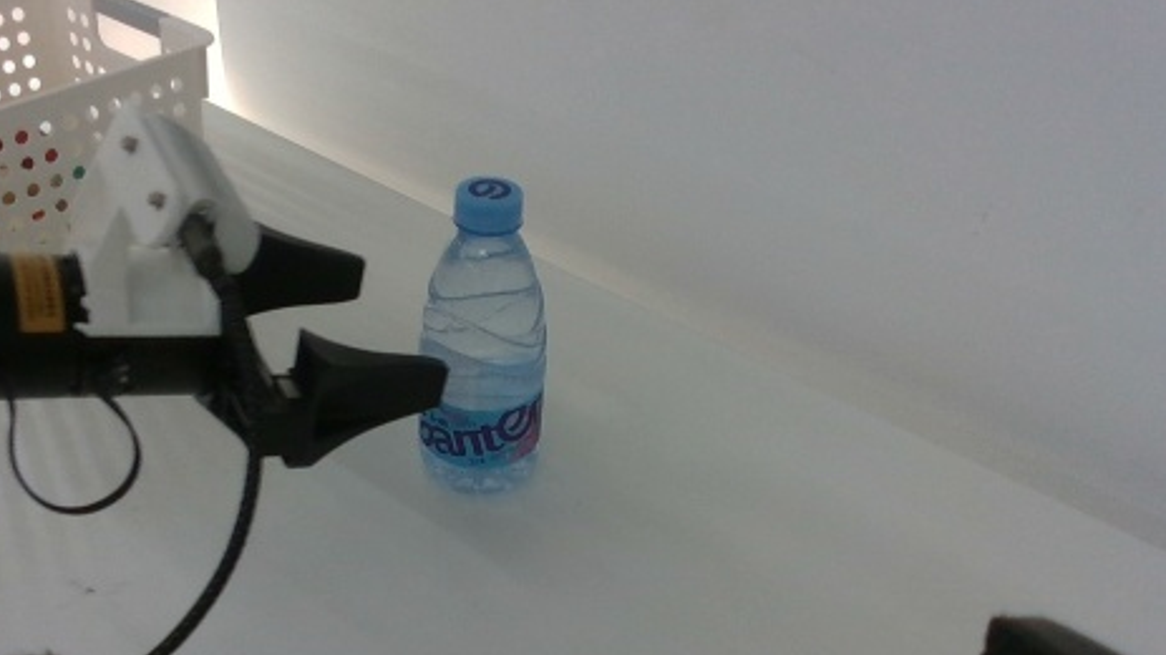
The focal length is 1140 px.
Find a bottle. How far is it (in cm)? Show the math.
Location: (484, 296)
Edges: (421, 335), (545, 335)
Apparent size = 545 - 421 = 124 px
Physical size ~ 6.1 cm
Distance = focal length * physical size / apparent size = 1140 * 6.1 / 124 = 56.1 cm
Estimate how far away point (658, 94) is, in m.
0.739
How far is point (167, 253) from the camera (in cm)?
41.5
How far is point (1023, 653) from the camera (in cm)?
11.2
